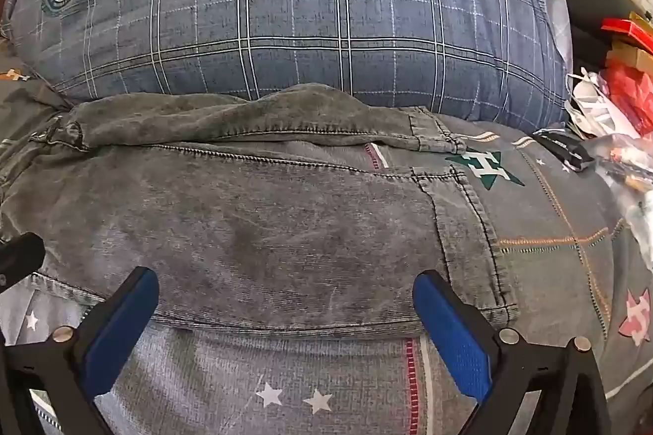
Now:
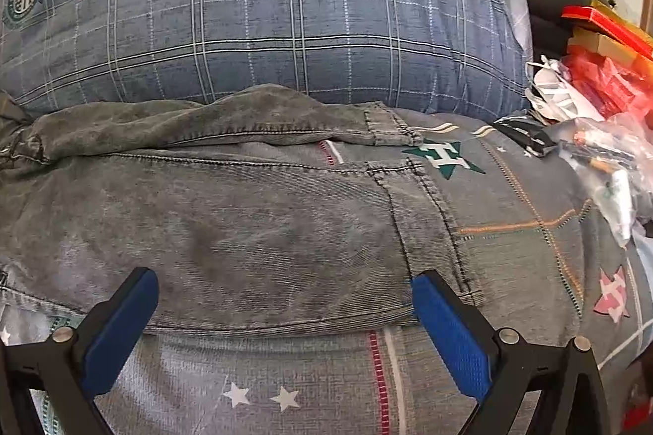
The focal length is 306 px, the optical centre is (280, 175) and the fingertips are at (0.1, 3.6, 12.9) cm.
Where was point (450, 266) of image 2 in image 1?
[488, 278]
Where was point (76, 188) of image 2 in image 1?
[115, 178]
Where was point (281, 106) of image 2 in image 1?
[327, 106]
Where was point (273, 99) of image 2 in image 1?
[319, 99]
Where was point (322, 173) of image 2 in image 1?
[367, 176]
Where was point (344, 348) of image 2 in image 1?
[380, 354]
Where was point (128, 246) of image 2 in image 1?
[169, 239]
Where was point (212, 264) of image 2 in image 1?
[255, 262]
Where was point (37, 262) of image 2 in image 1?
[71, 249]
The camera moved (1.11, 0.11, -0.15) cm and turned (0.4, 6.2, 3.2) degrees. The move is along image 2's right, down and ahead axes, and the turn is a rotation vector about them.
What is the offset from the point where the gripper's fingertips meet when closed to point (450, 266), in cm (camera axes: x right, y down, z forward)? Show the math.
Same point in image 1: (488, 278)
Lens distortion: too large to triangulate
Depth by eye ≈ 20.9 cm
Right of the camera ≈ 13.5 cm
Down from the camera ≈ 7.2 cm
Offset = (right, down, depth) − fingertips = (13.5, 7.2, 20.9) − (0.1, 3.6, 12.9) = (13.4, 3.6, 8.0) cm
Between the fingers? no
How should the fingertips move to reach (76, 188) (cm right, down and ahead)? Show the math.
Same point in image 1: (115, 178)
Lens distortion: too large to triangulate
Depth by eye ≈ 25.2 cm
Right of the camera ≈ -20.1 cm
Down from the camera ≈ 1.3 cm
Offset = (right, down, depth) − fingertips = (-20.1, 1.3, 25.2) − (0.1, 3.6, 12.9) = (-20.2, -2.3, 12.3) cm
Between the fingers? no
